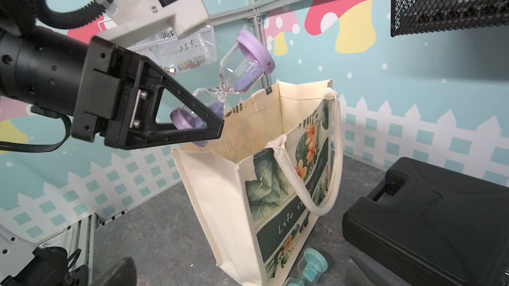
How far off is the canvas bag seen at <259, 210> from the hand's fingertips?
20.2 centimeters
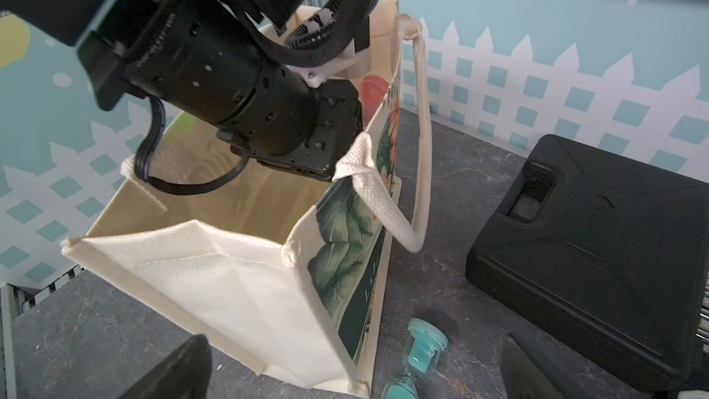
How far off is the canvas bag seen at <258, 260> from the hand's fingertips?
7.3 centimeters
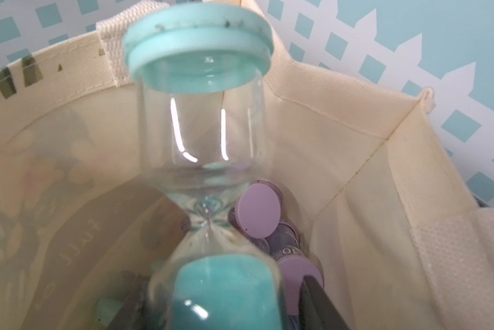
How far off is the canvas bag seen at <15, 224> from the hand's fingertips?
12.0 centimeters
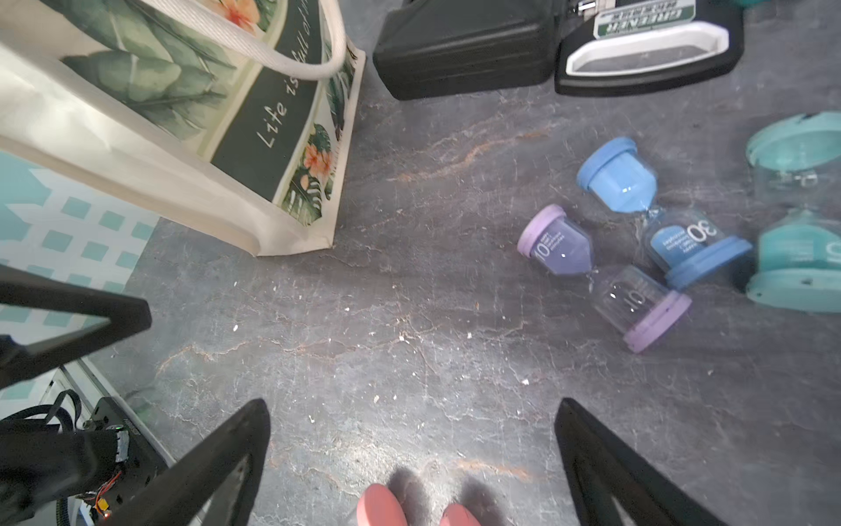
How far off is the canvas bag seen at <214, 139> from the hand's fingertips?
25.0 centimeters
